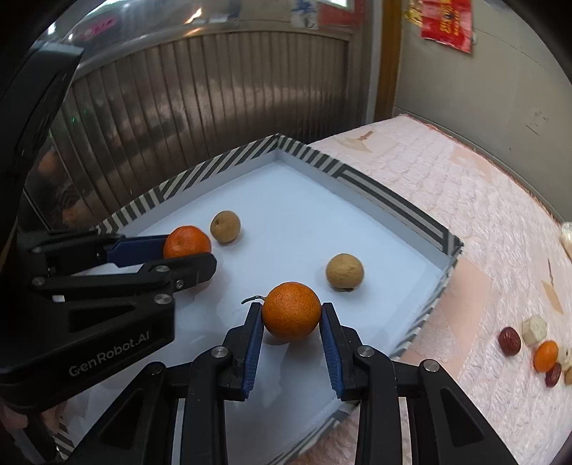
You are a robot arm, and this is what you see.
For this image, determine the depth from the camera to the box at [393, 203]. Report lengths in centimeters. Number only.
16.3

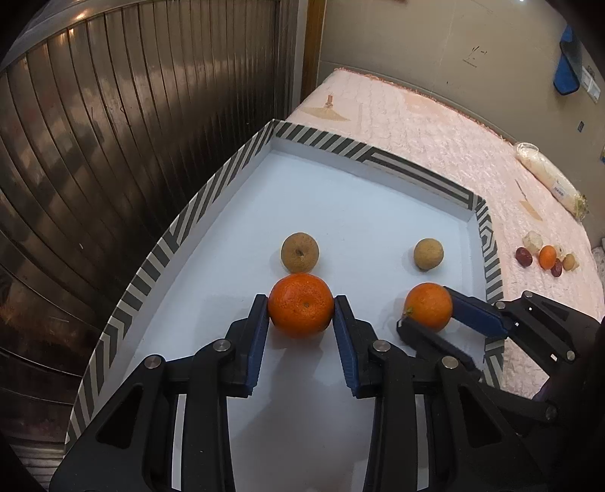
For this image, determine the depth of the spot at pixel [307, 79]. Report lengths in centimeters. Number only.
58.1

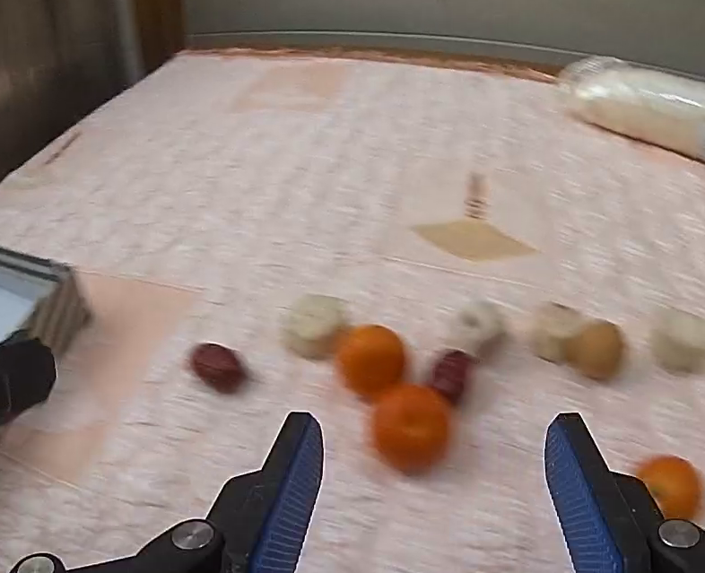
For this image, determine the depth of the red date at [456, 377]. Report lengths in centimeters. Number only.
23.0

